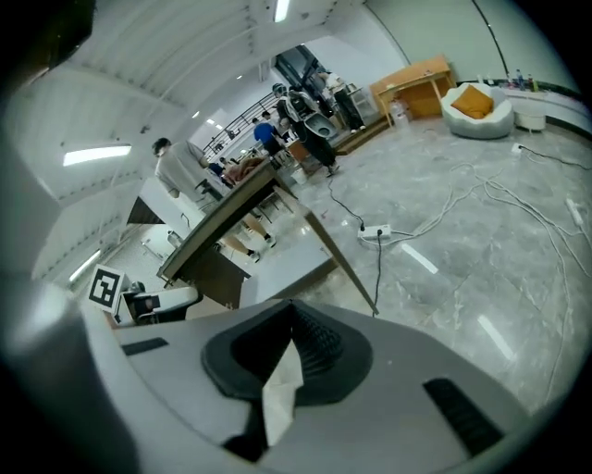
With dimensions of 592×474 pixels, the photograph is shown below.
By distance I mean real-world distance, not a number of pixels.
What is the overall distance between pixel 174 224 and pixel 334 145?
450.5cm

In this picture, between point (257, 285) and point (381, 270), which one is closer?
point (381, 270)

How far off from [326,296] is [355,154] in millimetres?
2434

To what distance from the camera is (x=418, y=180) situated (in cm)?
91.7

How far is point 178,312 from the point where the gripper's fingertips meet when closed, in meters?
0.209

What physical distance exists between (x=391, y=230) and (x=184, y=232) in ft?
14.799

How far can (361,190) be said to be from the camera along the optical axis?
1.356m

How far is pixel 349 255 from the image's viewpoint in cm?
91.7

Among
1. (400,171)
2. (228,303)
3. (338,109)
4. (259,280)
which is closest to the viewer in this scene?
(228,303)

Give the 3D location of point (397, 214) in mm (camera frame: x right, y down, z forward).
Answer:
(736, -123, 870)

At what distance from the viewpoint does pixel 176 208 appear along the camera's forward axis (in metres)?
3.038

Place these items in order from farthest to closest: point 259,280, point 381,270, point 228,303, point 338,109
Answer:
point 338,109
point 259,280
point 228,303
point 381,270

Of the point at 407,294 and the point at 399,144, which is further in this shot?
the point at 399,144

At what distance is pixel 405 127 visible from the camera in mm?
1767

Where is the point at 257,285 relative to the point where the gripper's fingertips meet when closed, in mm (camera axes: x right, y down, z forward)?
(-253, 327, 819)

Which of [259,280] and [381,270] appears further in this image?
[259,280]

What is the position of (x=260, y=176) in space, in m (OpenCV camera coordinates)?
(-0.121, -0.194, 0.467)

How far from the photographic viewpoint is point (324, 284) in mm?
872

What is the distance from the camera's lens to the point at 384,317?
1.718ft

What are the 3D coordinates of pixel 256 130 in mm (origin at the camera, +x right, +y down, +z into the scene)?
(-1020, -2719, 3208)

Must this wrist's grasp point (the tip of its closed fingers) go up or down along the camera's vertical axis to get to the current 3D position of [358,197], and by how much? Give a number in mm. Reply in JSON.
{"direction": "up", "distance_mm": 388}

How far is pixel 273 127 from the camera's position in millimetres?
3262

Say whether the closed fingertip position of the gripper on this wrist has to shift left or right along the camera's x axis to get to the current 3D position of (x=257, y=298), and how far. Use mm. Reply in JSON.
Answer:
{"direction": "left", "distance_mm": 230}

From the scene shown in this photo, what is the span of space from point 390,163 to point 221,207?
1772 mm

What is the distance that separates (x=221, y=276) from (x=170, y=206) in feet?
11.586

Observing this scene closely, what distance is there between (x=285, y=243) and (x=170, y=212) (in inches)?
141.35

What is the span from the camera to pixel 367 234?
35.03 inches
